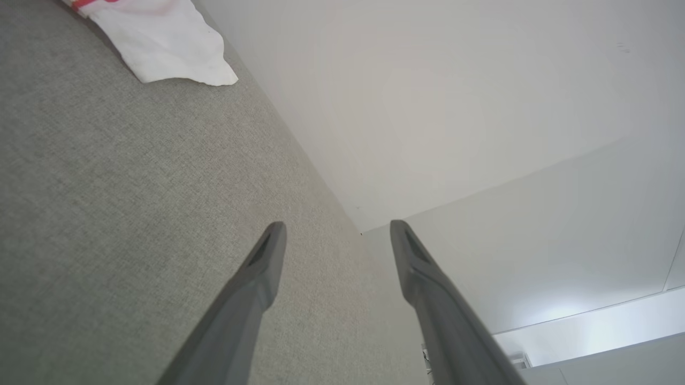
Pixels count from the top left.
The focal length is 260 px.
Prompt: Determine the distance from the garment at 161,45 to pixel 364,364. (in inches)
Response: ~13.6 in

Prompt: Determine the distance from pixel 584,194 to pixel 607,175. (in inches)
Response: ~2.8 in

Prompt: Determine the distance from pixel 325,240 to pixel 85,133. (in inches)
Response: ~9.1 in

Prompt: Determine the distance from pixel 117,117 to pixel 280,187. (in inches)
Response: ~5.7 in

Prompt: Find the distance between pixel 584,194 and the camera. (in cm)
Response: Somewhere near 69.8 cm.

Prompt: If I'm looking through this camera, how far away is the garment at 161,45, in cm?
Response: Depth: 18.2 cm.

